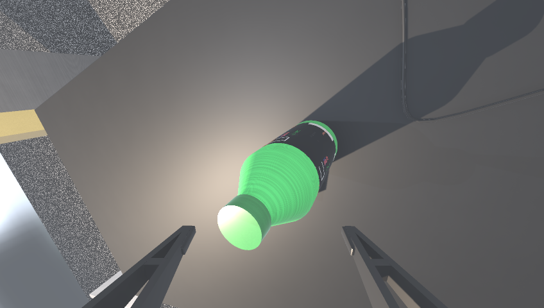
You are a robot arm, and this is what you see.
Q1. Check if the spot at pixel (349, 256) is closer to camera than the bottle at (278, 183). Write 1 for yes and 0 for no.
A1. 0

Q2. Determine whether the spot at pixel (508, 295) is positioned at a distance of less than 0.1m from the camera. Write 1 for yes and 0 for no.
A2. 0

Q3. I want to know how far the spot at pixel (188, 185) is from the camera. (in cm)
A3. 38.9

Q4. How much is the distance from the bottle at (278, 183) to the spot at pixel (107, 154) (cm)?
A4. 50.3

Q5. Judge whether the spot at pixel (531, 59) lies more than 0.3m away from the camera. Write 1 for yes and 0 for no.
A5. 0

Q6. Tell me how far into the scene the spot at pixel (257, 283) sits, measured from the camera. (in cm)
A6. 39.7

